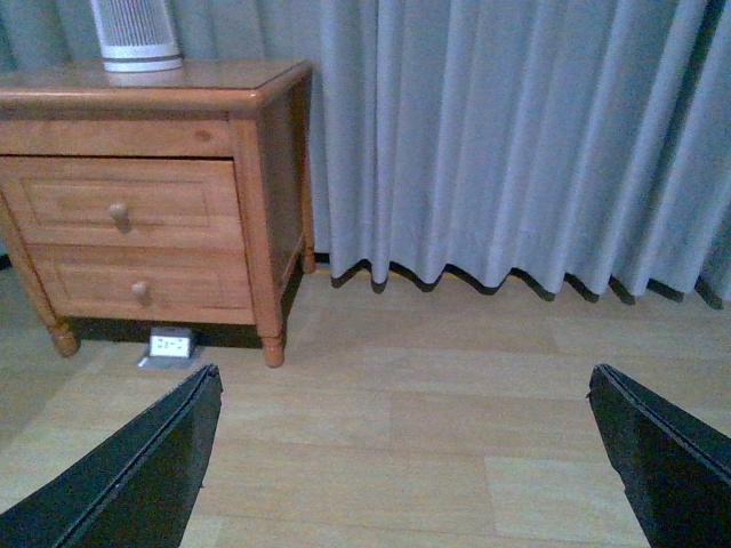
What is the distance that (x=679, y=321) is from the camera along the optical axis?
1.030 m

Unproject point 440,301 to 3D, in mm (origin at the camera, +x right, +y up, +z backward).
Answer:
(176, -53, -1081)

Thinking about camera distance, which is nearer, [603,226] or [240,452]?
[240,452]

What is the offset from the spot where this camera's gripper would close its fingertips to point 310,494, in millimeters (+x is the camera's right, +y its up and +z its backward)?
(-88, -290, -554)

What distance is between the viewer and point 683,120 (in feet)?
2.709

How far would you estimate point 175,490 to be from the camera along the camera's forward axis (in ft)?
0.269

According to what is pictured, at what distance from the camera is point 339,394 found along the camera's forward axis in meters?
0.827

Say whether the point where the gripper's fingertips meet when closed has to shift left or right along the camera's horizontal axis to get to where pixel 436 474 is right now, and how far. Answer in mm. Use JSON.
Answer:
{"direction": "right", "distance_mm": 100}

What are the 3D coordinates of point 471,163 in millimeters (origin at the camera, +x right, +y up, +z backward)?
(221, 243, -953)

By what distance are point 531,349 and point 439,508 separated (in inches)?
16.63

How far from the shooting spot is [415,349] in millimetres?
936

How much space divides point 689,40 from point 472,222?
1.598ft

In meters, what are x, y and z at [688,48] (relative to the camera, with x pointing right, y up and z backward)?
(0.535, 0.384, -0.749)

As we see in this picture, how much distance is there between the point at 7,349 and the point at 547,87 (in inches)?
46.88

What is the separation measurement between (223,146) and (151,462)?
0.630 m

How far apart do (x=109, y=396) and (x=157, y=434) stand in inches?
34.31

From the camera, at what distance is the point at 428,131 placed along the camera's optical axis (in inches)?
35.59

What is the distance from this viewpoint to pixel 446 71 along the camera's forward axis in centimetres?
81.8

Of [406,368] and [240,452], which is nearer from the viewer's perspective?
[240,452]

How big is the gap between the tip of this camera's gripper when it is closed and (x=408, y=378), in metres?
0.785

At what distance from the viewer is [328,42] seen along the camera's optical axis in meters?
0.814

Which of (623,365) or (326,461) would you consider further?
(623,365)

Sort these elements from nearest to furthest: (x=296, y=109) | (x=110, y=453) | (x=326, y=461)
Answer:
(x=110, y=453)
(x=326, y=461)
(x=296, y=109)

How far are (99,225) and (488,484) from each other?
723 mm

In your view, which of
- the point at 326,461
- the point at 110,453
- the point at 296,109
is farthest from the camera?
the point at 296,109

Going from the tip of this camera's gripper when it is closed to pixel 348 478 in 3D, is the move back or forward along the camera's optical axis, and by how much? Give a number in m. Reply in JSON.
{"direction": "forward", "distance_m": 0.577}

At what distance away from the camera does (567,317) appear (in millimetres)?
1033
